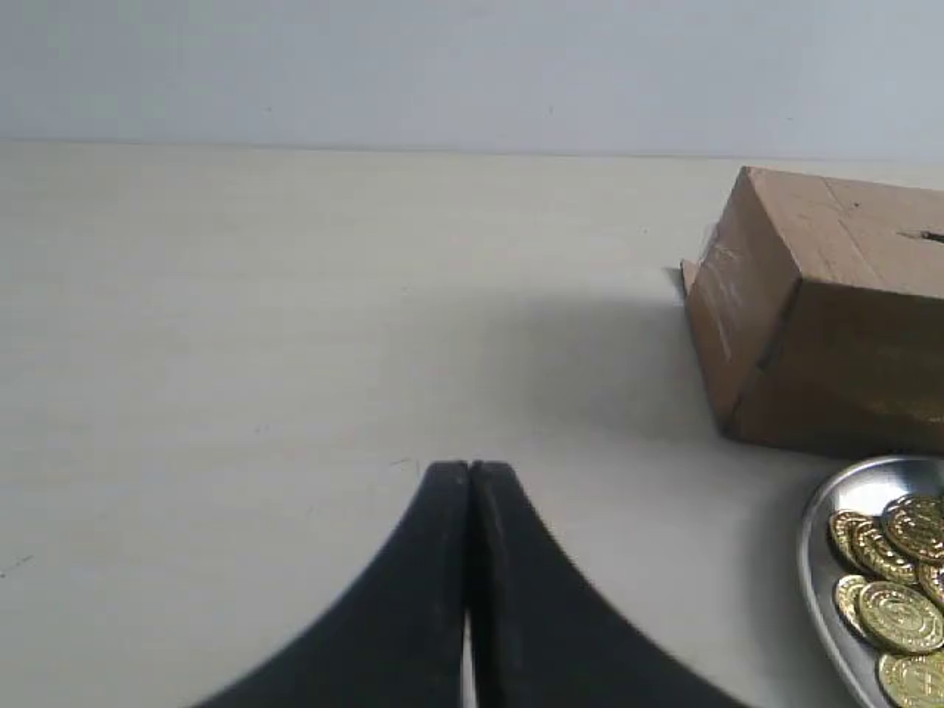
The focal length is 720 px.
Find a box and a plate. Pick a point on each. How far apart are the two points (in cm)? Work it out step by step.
Box: pixel (814, 303), depth ≈ 33.4 cm
Plate: pixel (866, 486), depth ≈ 35.6 cm
Gap across the image ≈ 9.5 cm
Depth gap = 35.6 - 33.4 = 2.2 cm
Straight-line distance = √(gap across the image² + depth gap²) = √(9.5² + 2.2²) = 9.8 cm
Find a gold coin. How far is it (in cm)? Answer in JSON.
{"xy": [896, 612], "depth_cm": 30.5}
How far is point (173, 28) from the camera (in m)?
0.566
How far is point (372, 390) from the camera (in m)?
0.394
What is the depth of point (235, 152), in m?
0.625
